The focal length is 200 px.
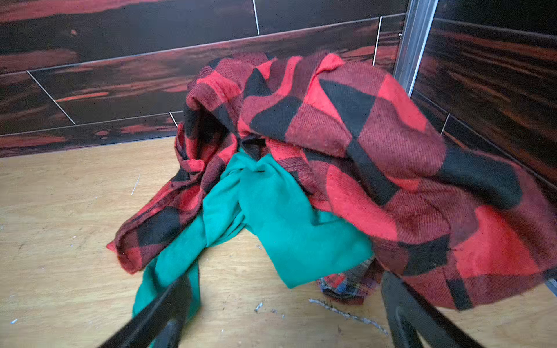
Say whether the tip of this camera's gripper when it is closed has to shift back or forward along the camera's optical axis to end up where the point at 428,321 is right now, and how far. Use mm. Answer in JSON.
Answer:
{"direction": "back", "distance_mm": 37}

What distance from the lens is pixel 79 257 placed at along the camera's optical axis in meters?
0.238

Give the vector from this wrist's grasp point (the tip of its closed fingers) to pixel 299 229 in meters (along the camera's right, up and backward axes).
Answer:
(0.016, 0.005, -0.064)

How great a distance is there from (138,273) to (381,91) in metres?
0.280

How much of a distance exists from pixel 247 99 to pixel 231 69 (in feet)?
0.169

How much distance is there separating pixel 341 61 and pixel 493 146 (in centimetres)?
27.3

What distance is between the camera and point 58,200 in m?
0.324

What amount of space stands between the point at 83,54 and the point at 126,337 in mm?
509

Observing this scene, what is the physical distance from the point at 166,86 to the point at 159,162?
156 millimetres

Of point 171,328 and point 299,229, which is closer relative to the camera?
point 171,328

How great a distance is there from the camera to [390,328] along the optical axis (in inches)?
3.08

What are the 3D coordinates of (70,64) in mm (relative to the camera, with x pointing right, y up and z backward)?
(-407, 191, -377)

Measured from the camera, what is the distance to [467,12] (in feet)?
0.882

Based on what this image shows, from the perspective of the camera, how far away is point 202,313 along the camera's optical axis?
178mm

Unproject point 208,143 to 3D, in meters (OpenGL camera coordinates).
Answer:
(-0.093, 0.032, -0.249)

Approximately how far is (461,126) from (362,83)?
0.964ft

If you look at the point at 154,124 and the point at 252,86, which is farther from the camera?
the point at 154,124

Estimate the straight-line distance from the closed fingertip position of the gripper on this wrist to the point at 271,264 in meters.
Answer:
0.117

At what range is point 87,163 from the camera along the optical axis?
401mm

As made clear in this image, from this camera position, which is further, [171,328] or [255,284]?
[255,284]

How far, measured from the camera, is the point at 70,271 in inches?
8.89

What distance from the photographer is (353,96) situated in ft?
0.390

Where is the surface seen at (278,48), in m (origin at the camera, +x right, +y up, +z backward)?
(-0.006, 0.219, -0.374)

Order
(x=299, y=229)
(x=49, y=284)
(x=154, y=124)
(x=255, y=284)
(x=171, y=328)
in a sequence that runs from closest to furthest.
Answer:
(x=171, y=328)
(x=299, y=229)
(x=255, y=284)
(x=49, y=284)
(x=154, y=124)

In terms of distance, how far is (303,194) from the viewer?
167mm

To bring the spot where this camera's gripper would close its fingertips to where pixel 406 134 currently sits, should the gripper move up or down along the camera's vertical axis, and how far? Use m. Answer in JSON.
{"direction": "up", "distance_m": 0.068}

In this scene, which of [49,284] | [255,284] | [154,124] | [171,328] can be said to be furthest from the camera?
[154,124]
